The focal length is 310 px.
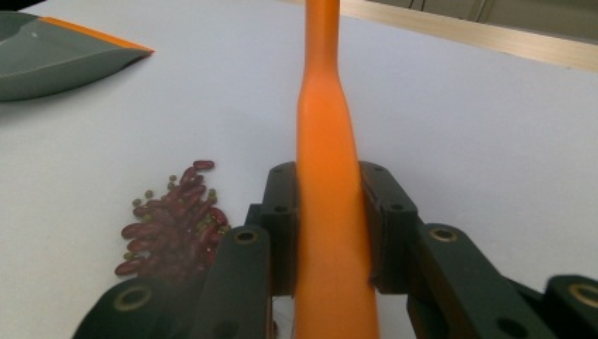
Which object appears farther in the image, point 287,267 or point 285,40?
point 285,40

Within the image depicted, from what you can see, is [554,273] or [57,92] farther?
[57,92]

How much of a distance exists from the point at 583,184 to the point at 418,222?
178mm

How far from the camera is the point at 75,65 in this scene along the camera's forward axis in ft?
0.838

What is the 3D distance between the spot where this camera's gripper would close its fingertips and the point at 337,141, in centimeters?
2.9

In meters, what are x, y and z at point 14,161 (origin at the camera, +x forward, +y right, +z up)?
(0.215, -0.200, 0.005)

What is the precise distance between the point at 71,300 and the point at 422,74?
0.942 ft

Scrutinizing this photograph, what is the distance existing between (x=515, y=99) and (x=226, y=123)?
0.224 metres

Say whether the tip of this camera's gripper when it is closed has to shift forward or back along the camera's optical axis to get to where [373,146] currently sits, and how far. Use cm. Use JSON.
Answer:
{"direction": "forward", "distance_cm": 9.8}

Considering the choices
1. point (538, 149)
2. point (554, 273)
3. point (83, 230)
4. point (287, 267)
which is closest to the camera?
point (287, 267)

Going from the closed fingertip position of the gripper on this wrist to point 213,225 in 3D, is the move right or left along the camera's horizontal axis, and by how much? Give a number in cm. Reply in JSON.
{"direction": "left", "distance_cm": 5.7}

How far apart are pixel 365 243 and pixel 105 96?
269 mm

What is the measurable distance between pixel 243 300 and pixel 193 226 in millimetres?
131

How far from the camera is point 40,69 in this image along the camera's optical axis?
239mm

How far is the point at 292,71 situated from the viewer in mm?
274

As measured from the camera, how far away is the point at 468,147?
20.6 centimetres

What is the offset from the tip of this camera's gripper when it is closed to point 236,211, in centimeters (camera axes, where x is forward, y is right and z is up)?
(6.8, -4.5, -1.8)

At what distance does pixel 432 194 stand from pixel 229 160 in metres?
0.131

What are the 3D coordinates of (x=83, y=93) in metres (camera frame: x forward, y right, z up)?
(0.266, -0.188, 0.065)

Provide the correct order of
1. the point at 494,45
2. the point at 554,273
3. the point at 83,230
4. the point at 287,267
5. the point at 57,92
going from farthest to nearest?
the point at 494,45 → the point at 57,92 → the point at 83,230 → the point at 554,273 → the point at 287,267

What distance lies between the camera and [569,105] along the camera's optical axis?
23.0 centimetres

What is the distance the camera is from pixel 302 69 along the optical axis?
0.905 ft

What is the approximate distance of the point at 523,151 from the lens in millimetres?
201

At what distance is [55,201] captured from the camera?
0.191 meters

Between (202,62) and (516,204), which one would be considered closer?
(516,204)

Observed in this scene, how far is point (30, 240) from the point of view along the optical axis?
17.3 centimetres

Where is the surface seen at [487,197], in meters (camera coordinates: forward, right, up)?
(0.180, 0.111, -0.017)
